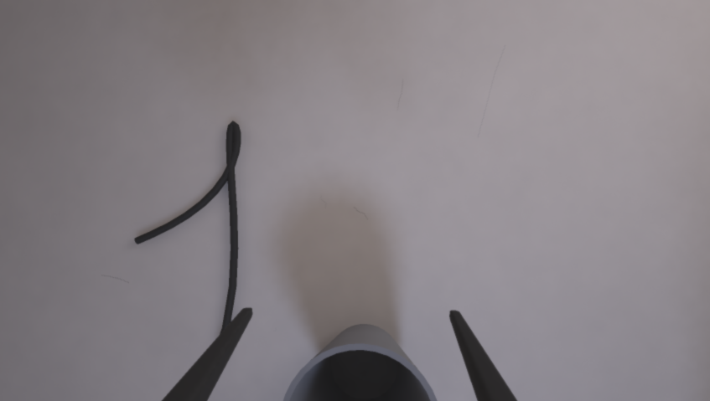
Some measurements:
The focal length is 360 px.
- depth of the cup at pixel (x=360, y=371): 26.4 cm.
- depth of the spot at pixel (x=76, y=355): 28.0 cm.
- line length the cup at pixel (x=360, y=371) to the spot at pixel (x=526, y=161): 20.2 cm.
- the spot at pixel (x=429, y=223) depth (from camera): 27.8 cm.
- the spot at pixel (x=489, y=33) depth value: 29.2 cm.
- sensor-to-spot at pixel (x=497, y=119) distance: 28.4 cm.
